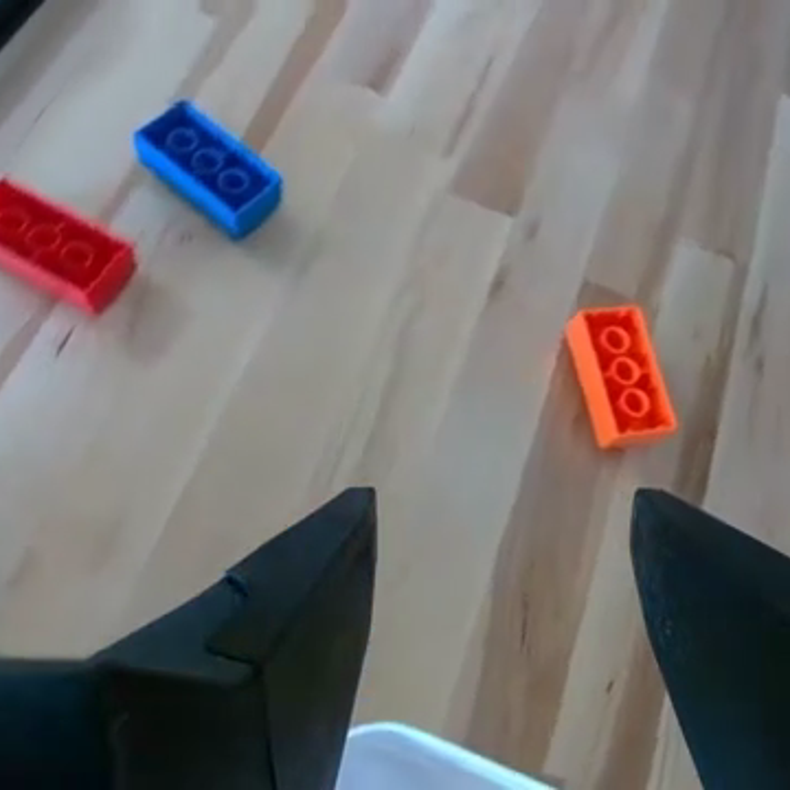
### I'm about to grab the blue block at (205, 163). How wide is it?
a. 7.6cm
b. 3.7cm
b.

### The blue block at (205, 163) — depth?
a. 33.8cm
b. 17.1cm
a.

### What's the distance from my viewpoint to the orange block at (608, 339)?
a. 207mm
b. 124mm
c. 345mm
c.

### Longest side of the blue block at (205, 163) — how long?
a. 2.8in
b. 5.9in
a.

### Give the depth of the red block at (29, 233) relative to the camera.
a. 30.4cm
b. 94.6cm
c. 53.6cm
a.

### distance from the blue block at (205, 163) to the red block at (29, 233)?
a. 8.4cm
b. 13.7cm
a.

